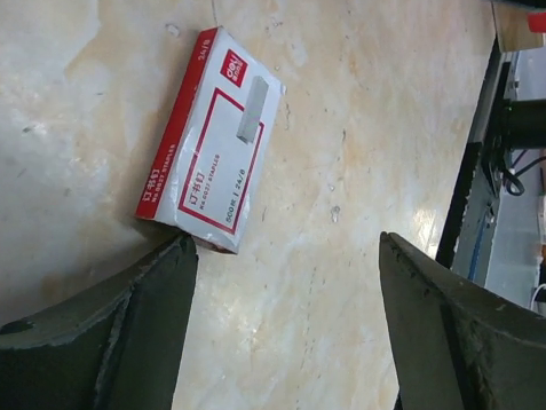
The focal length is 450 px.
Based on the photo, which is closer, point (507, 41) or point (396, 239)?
point (396, 239)

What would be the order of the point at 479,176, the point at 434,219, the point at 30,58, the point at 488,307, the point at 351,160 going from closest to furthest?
1. the point at 488,307
2. the point at 30,58
3. the point at 351,160
4. the point at 434,219
5. the point at 479,176

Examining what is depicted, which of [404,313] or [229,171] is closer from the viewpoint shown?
[404,313]

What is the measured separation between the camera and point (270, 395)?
0.199 m

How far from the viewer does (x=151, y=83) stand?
0.459ft

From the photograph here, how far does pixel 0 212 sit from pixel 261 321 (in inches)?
4.47

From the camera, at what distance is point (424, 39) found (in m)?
0.340

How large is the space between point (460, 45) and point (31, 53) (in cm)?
41.7

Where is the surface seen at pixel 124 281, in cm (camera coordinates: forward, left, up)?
(10.4, 3.4, -1.7)

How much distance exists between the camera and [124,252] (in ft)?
0.444

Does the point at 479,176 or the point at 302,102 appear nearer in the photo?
the point at 302,102

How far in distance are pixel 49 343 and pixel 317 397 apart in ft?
0.635

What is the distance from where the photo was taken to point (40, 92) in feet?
0.370

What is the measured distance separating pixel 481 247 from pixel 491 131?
0.458 ft

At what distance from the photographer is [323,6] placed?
219 mm

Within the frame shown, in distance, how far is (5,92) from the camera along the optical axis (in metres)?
0.106

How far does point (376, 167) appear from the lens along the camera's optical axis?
0.278m

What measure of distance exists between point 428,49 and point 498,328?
328 millimetres

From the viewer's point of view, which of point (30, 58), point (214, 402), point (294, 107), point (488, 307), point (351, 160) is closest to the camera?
point (488, 307)

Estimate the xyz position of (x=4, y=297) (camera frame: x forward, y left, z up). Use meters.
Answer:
(0.109, 0.065, -0.022)

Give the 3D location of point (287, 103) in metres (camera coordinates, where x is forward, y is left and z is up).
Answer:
(0.198, -0.007, 0.045)

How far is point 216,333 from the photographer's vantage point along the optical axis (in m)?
0.169

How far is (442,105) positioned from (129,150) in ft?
1.060
